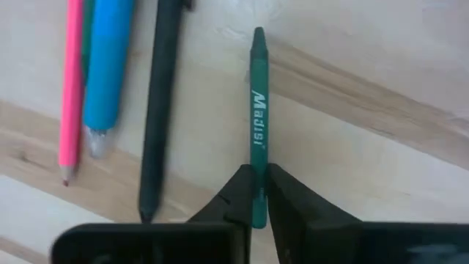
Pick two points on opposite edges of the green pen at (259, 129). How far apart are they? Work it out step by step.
Physical span ≈ 8.6 cm
Endpoints: (259, 27), (259, 228)
Span in the image = 228 - 27 = 201 px
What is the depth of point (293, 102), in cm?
10.2
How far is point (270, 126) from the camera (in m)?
0.105
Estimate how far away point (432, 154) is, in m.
0.101
